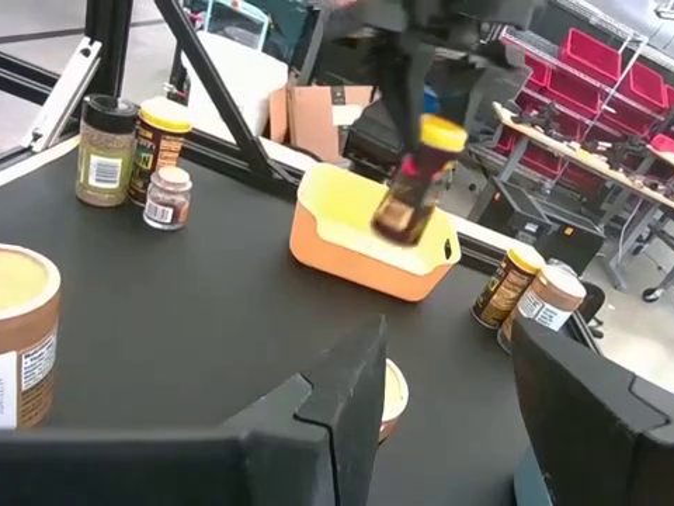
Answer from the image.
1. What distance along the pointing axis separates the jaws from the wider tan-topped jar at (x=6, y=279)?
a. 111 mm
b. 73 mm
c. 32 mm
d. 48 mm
a. 111 mm
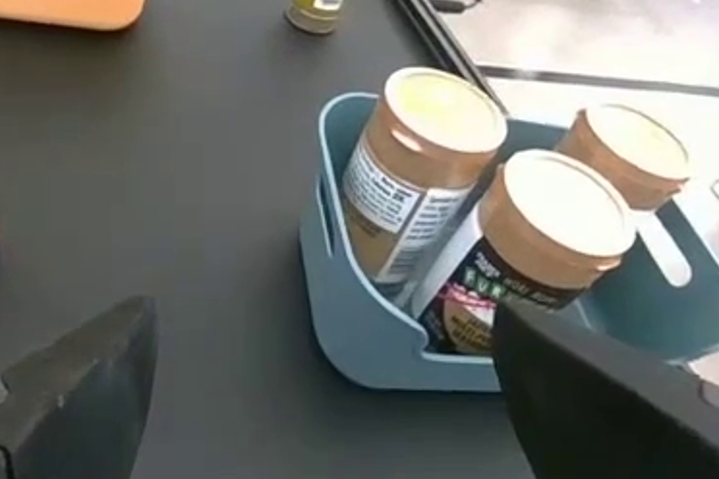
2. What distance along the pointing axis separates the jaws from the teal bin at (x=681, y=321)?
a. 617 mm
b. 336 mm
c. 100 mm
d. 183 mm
d. 183 mm
